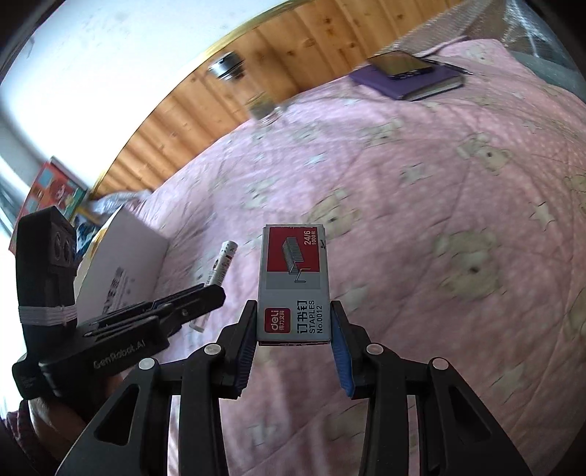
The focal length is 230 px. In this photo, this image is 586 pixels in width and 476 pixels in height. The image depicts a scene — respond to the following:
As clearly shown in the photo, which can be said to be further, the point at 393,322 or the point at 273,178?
the point at 273,178

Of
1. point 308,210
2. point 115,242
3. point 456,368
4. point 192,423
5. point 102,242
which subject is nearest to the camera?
point 192,423

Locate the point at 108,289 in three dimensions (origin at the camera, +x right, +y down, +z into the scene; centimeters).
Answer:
(-27.0, 6.0, 24.5)

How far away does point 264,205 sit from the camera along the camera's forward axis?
0.267 m

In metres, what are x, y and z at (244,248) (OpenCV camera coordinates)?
(-0.053, 0.001, 0.244)

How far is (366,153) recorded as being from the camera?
0.736ft

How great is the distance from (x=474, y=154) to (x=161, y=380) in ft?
0.898

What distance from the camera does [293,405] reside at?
0.427 ft

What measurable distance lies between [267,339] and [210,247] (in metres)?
0.211

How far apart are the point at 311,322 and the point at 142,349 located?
0.090 metres

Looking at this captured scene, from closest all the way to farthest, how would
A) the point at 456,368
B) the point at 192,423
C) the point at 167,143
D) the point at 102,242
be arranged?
the point at 192,423
the point at 456,368
the point at 102,242
the point at 167,143

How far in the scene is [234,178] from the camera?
14.05 inches

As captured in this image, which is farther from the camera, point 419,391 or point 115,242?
point 115,242

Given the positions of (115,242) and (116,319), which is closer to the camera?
(116,319)

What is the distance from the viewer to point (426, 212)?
0.154 meters

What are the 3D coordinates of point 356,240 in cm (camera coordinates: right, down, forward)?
(5.1, -0.6, 17.7)

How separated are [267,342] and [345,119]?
309 mm

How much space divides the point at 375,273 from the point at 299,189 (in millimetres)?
138

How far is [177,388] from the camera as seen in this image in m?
0.062

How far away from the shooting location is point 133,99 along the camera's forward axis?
1.359ft

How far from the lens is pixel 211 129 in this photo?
0.533 meters

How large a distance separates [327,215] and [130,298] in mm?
311

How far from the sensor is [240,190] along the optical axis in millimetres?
320
